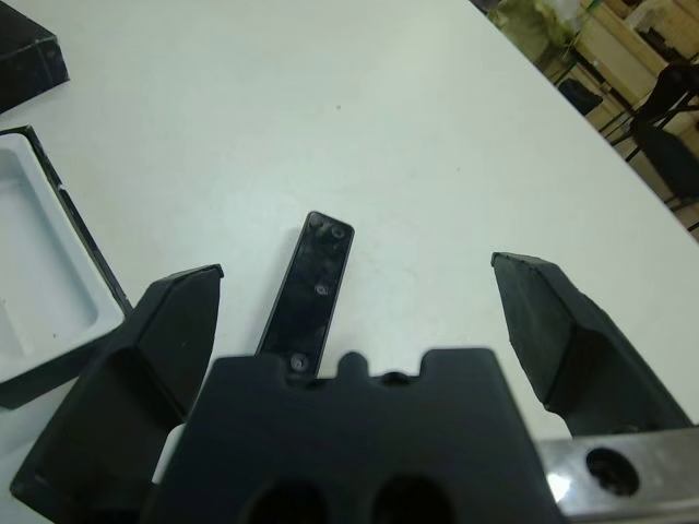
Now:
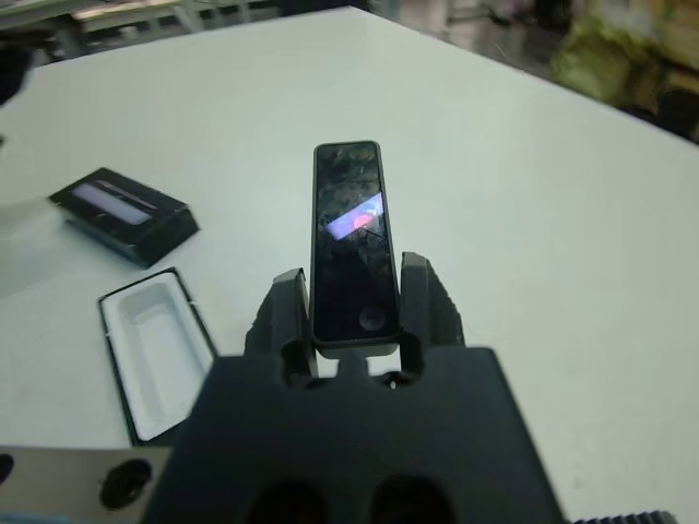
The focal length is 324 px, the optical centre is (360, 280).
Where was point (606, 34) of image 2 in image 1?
[537, 3]
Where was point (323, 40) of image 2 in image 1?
out of view
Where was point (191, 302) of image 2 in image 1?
[60, 186]
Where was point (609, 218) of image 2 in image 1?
[532, 186]
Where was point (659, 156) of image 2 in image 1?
[573, 138]
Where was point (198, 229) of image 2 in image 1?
[65, 79]
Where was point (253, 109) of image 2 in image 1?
out of view
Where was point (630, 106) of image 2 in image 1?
hidden
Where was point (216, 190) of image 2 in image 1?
[97, 27]
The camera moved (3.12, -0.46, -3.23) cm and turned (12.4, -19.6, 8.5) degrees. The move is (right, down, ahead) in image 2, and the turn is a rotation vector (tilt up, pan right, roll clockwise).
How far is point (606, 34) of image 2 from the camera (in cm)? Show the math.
In image 1: (537, 3)
Lens distortion: too large to triangulate
Depth ≈ 168.9 cm
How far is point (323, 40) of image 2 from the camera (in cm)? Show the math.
In image 1: out of view, so can't triangulate
Depth ≈ 62.3 cm
